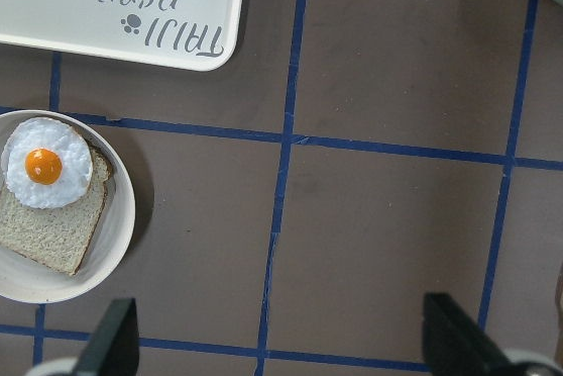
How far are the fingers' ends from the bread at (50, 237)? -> The bread at (50, 237) is 0.386 m away.
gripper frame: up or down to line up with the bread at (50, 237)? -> Shift down.
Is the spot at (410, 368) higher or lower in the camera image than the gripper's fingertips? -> In the camera image, the spot at (410, 368) appears lower than the gripper's fingertips.
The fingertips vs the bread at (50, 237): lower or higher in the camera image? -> In the camera image, the fingertips appear lower than the bread at (50, 237).
